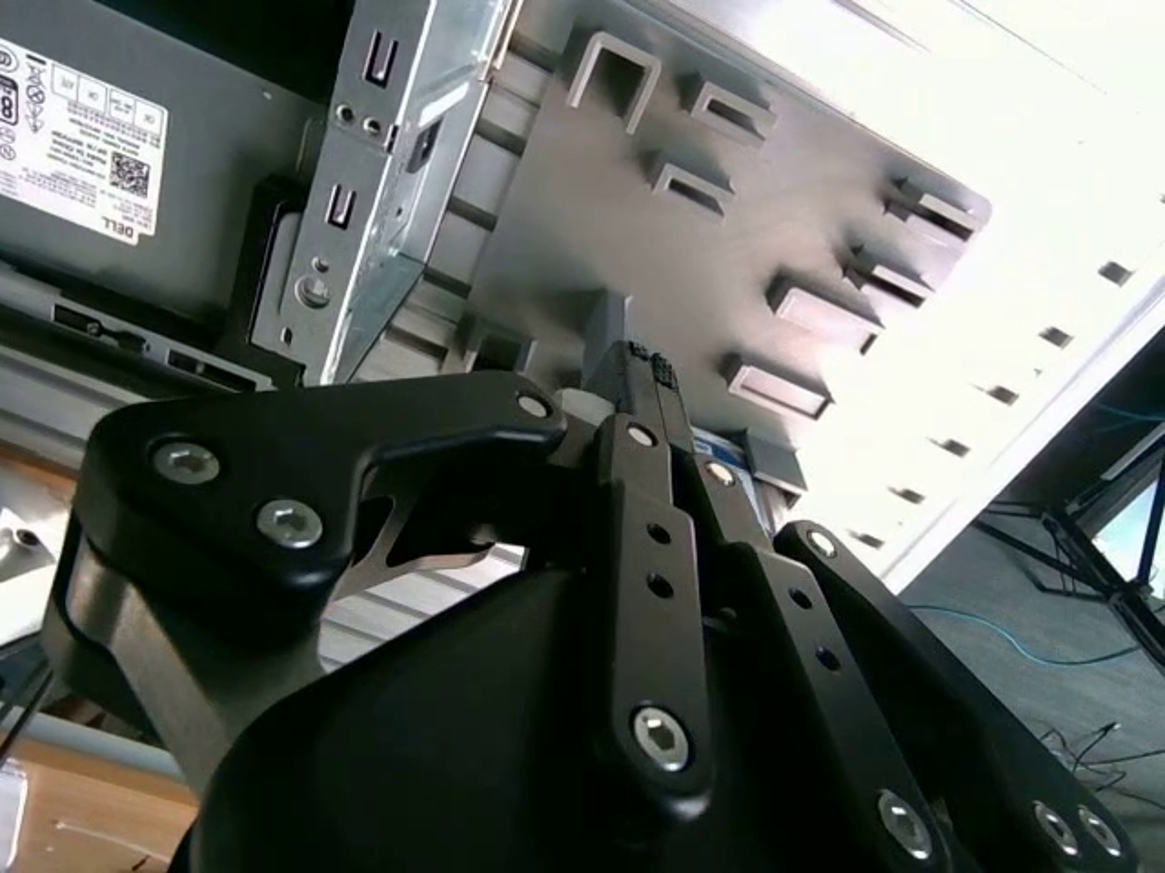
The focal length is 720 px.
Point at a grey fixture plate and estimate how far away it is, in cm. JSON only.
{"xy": [803, 190], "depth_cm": 34.1}
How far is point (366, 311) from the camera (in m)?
0.294
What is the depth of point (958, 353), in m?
0.390
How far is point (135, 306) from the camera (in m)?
0.215
